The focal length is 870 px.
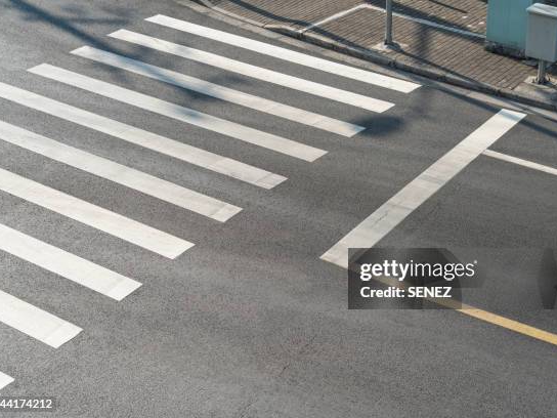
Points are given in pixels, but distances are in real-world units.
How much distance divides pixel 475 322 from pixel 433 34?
8.43 metres

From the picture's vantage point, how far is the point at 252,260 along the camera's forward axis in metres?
10.5

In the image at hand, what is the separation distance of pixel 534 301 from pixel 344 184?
3.28 metres

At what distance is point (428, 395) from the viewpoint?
8.48m

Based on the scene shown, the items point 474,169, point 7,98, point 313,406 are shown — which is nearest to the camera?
point 313,406

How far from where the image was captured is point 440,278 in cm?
1016

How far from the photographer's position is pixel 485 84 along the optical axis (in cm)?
1463

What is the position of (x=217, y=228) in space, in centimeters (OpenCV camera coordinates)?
(-78, 26, 1111)

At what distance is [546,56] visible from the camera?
14.2m

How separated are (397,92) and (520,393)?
721cm

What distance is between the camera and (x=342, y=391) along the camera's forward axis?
8562 millimetres

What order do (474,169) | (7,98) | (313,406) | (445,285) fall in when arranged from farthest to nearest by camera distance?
(7,98), (474,169), (445,285), (313,406)

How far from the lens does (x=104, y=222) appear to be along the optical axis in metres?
11.3

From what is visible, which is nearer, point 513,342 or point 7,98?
point 513,342

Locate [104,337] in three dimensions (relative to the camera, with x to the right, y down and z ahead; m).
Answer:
(-1.88, 1.39, 9.44)

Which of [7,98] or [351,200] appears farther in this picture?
[7,98]

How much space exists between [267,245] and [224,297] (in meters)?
1.11

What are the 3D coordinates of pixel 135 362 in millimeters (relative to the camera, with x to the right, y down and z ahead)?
(-1489, 1596, 9086)

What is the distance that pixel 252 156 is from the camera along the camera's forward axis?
1269 cm

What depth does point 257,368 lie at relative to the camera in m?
8.90

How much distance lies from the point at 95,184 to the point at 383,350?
5.08 metres

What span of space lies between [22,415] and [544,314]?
18.3 feet

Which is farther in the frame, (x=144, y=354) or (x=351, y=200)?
(x=351, y=200)
